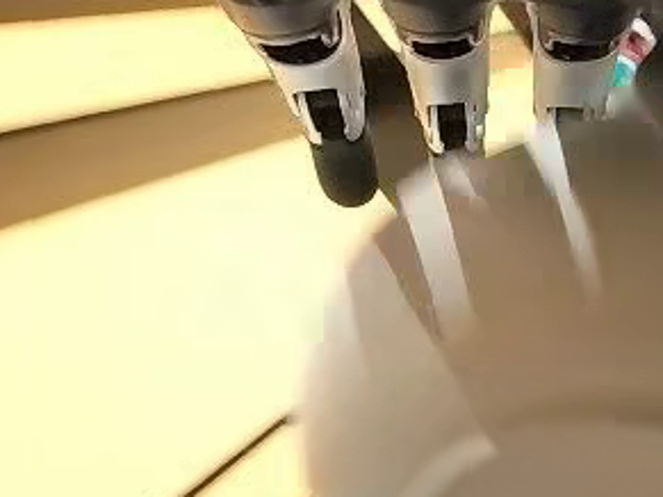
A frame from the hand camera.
Depth reading at the point at (x=629, y=434)? I need it in cm. No need to be exact. Digits only. 10
Distance from camera: which is greater, the point at (x=470, y=58) or the point at (x=573, y=368)? point at (x=470, y=58)
Give me the range from the camera to the point at (x=604, y=1). I need it in cm. No need to be exact. Digits only. 11
How far is the point at (x=629, y=434) from the point at (x=643, y=224)? I need it in cm. No need to be exact. Digits only. 3
I want to know how far the point at (x=604, y=1) is from the point at (x=459, y=302). I need it in cm. No need to be exact. Digits only. 5
